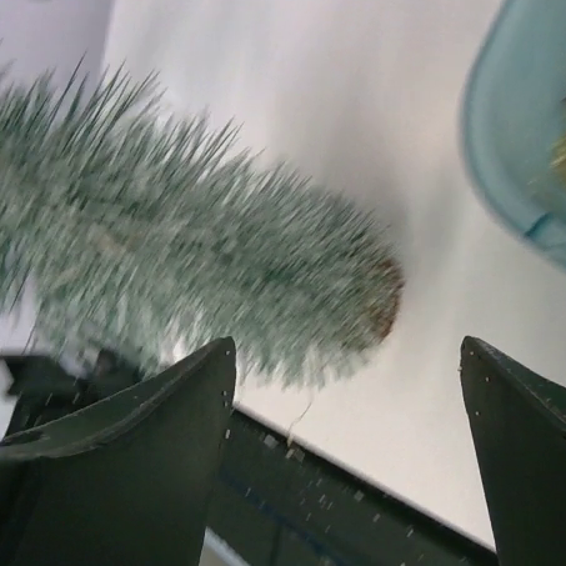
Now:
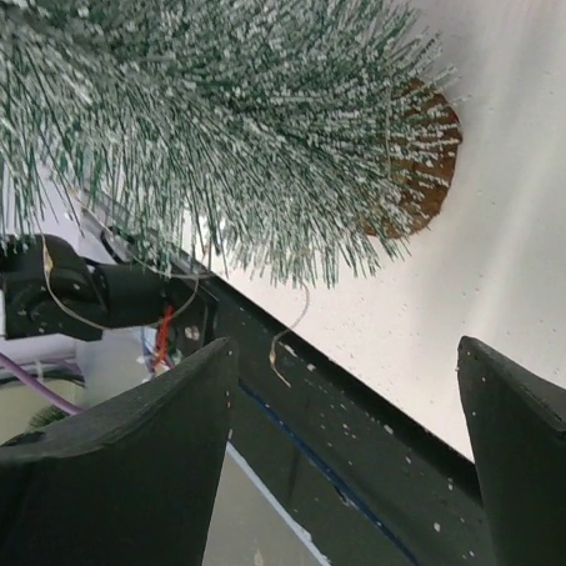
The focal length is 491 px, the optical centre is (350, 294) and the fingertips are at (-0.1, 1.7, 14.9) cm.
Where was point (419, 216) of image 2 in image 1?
[381, 335]
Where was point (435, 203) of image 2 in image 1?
[389, 325]
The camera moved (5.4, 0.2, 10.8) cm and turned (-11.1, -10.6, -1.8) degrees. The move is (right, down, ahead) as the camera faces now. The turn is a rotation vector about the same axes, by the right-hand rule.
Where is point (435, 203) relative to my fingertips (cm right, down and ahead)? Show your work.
In image 1: (389, 325)
Lens distortion: small
Corrected for the turn = (389, 325) rotated by (11.1, 10.6, 1.8) degrees = (484, 231)
Shift in x = 484 - 435 = 49 px
Pixels from centre = 484 - 350 = 134 px
Depth = (focal length * move right - pixels from centre * move ahead) / shift = (491 * 5.4 - 134 * 10.8) / 49 = (2651.4 - 1447.2) / 49 = 1204.2 / 49 = 24.6 cm
Right of the camera = (x - centre x) * depth / focal length = (435 - 350) * 24.6 / 491 = 4.3 cm
Down from the camera = (y - centre y) * depth / focal length = (203 - 294) * 24.6 / 491 = -4.6 cm
From the fingertips = (right, down, depth) - fingertips = (4.3, -4.6, 24.6) - (-0.1, 1.7, 14.9) = (4.4, -6.3, 9.7) cm
Between the fingers? no
